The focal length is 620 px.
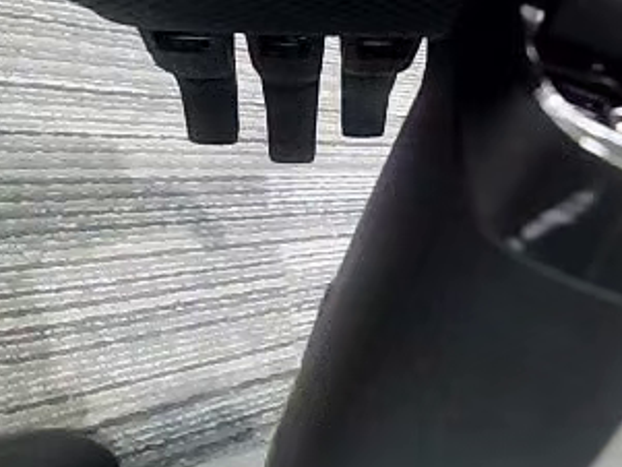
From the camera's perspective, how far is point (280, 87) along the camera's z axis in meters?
0.152

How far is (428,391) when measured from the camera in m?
0.069

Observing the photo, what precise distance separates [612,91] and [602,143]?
1.0 cm

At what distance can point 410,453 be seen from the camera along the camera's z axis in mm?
75

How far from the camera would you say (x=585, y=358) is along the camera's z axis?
0.061 meters

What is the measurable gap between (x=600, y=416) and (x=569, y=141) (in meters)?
0.032

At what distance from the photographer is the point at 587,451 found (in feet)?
0.235

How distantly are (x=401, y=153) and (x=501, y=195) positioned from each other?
0.017 m

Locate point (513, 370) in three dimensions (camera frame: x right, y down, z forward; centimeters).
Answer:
(2.0, 1.4, 6.4)

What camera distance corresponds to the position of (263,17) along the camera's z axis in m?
0.073

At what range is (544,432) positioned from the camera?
6.9 centimetres

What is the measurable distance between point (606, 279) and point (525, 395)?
0.016 metres

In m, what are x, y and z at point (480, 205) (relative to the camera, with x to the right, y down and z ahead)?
(0.016, -0.003, 0.058)

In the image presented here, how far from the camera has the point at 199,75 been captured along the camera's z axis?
14.4 centimetres

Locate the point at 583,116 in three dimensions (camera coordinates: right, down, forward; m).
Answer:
(0.025, -0.011, 0.055)

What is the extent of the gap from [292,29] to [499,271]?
0.131 feet

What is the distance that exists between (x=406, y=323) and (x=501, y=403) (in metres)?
0.013

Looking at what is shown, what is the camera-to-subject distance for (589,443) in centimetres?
7.1
